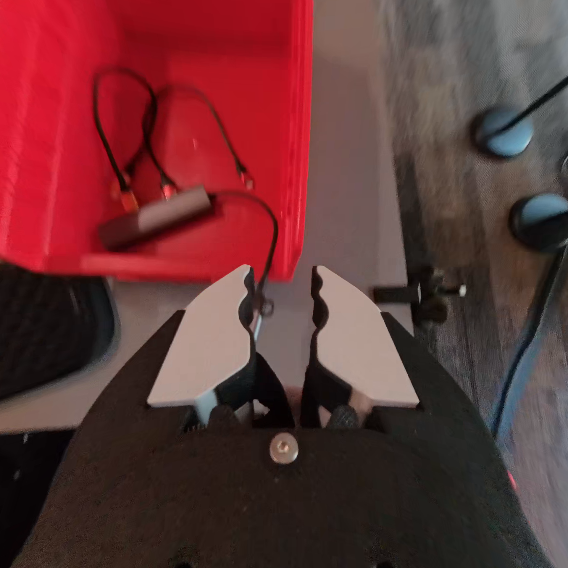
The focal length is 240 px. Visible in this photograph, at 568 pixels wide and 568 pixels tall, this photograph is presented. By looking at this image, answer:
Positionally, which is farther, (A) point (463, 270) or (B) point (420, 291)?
(A) point (463, 270)

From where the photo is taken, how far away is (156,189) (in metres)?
0.25

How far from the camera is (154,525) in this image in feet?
0.13

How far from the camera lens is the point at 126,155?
0.25 m

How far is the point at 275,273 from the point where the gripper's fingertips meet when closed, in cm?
6.0

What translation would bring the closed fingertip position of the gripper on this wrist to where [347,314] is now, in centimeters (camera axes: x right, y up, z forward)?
(2.5, -2.0, -5.3)

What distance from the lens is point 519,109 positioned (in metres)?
1.02

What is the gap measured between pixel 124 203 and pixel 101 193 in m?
0.03

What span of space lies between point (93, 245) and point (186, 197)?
102 mm

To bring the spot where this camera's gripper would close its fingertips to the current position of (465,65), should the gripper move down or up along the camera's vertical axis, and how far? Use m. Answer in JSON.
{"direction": "up", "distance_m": 0.950}

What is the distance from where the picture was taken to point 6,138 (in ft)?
0.55

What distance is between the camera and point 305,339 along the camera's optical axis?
9.41 inches

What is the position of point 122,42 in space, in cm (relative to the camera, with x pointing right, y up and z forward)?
(-17.5, 26.2, 25.8)

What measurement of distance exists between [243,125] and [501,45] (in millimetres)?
1558

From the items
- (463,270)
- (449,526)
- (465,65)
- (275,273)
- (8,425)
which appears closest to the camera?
(449,526)

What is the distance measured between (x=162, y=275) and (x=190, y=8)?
0.28 meters

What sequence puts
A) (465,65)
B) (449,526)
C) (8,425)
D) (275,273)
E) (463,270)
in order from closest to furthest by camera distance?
(449,526) < (275,273) < (8,425) < (463,270) < (465,65)

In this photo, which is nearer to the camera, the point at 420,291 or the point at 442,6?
the point at 420,291

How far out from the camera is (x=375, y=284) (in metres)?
0.24

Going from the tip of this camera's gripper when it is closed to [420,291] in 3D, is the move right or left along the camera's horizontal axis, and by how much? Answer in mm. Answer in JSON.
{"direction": "right", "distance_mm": 139}

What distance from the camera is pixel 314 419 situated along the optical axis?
22.6 centimetres

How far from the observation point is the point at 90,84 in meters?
0.23

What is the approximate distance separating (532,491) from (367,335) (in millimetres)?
1453

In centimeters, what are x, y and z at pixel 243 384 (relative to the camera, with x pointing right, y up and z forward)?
(-1.2, -3.0, 7.1)

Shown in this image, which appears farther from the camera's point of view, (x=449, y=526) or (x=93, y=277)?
(x=93, y=277)

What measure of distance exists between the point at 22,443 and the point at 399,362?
1.447ft

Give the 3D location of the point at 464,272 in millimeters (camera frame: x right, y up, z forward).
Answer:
(733, 48, 969)
